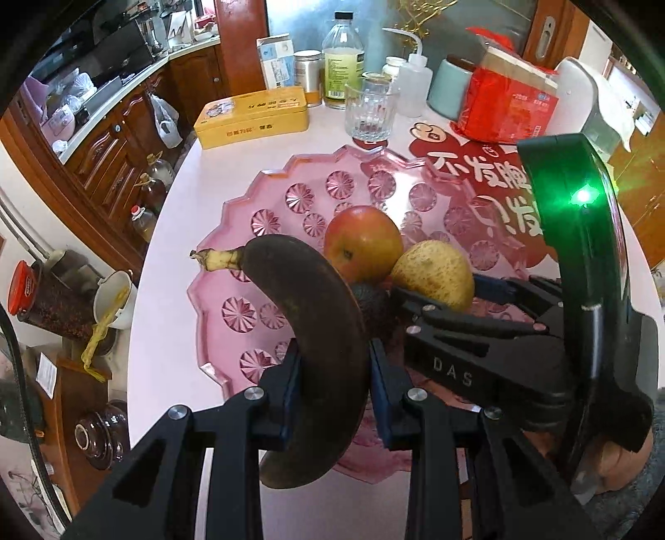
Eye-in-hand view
Of the pair point (360, 135) and the table at (166, 332), the one farther out is point (360, 135).
The distance between the lens and point (161, 272) is 24.8 cm.
Of the two, point (458, 322) and point (384, 168), the one nearest the camera is point (458, 322).
Along the camera's viewing axis, point (378, 381) is 8.8 cm out.
